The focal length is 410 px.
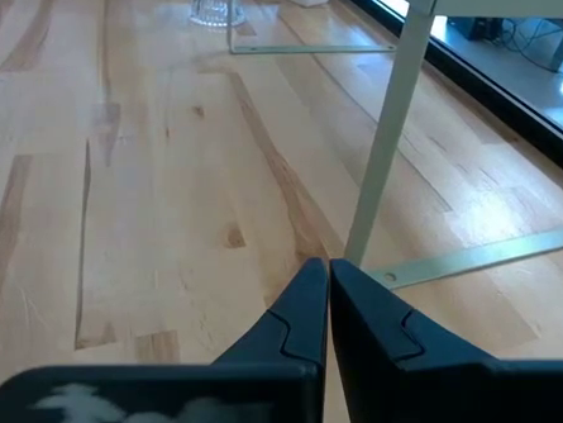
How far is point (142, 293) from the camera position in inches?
8.18

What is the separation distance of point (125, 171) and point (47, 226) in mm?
62

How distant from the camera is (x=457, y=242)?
255 mm

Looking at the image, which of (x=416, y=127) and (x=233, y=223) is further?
(x=416, y=127)

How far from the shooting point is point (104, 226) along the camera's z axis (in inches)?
9.40

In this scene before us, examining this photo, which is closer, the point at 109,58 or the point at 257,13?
the point at 109,58

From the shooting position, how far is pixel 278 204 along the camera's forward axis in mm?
267

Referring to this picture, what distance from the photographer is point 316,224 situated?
0.839 ft

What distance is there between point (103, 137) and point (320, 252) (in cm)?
18.3

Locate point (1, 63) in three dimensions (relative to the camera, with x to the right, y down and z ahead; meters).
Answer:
(-0.250, -0.132, 0.372)

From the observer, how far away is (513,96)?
0.378m

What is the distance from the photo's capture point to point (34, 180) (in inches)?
10.34

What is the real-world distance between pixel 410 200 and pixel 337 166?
59 millimetres

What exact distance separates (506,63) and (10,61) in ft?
10.230

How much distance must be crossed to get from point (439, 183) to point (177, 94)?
23.2 centimetres

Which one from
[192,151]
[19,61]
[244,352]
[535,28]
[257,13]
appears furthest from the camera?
[535,28]

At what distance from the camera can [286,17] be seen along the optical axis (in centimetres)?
54.3

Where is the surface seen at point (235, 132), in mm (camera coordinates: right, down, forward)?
(-36, -63, 326)

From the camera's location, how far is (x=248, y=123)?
13.31 inches

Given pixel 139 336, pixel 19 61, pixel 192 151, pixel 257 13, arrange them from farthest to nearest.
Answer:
1. pixel 257 13
2. pixel 19 61
3. pixel 192 151
4. pixel 139 336

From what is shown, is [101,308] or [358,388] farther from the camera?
[101,308]

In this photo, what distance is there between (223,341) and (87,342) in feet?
0.197

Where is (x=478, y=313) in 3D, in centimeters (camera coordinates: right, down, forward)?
(10.6, 5.5, 21.6)
